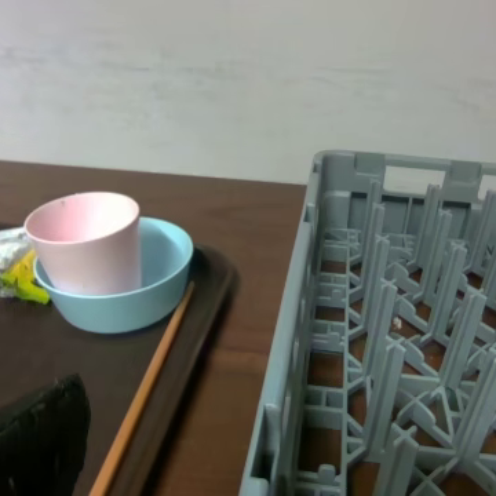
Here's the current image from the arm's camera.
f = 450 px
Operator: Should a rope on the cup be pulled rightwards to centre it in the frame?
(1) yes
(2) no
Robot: 1
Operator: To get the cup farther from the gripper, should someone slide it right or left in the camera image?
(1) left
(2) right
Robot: 1
